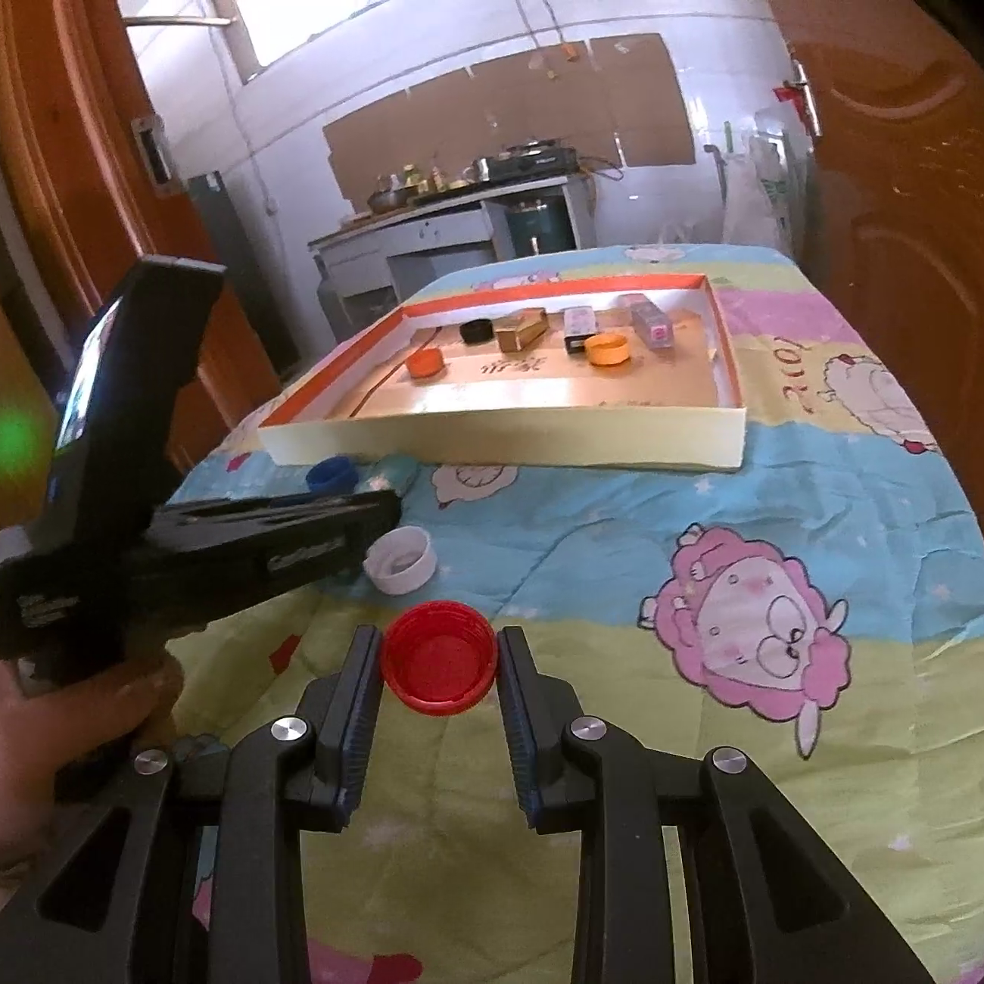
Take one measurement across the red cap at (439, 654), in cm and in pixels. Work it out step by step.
True size: about 3.0 cm
Edge pixels: (439, 601), (439, 716)
Size in pixels = 716 - 601 = 115 px
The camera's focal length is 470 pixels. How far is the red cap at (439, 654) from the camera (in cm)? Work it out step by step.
Distance = focal length * true size / size in pixels = 470 * 3.0 / 115 = 12.3 cm
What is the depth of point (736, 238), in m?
1.05
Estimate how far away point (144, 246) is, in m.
0.30
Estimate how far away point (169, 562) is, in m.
0.10
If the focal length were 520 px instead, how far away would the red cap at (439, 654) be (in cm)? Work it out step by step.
Distance = focal length * true size / size in pixels = 520 * 3.0 / 115 = 13.6 cm
